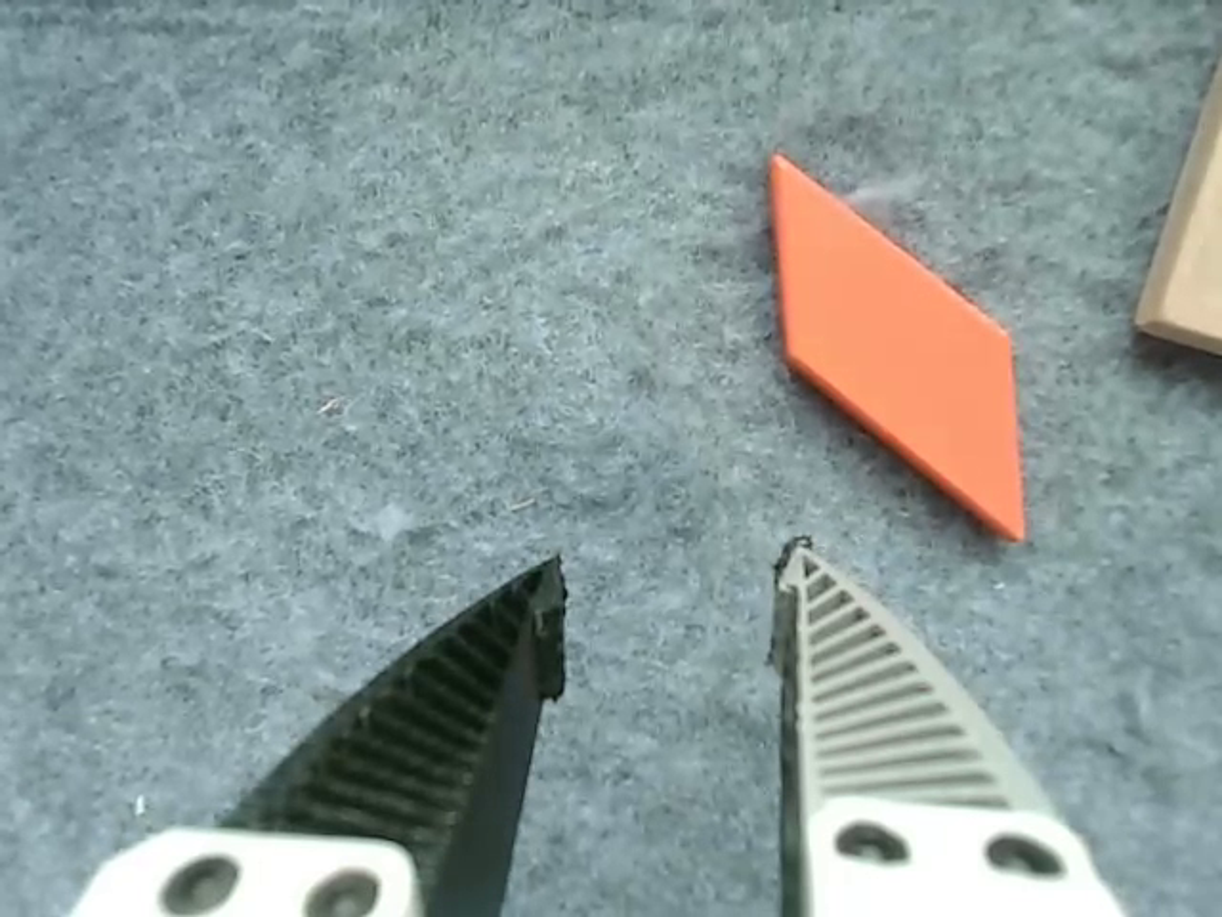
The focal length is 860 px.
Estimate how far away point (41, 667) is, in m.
0.167
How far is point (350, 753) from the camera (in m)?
0.088
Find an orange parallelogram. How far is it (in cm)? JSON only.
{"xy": [881, 333], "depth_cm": 14.1}
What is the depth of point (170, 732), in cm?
16.4
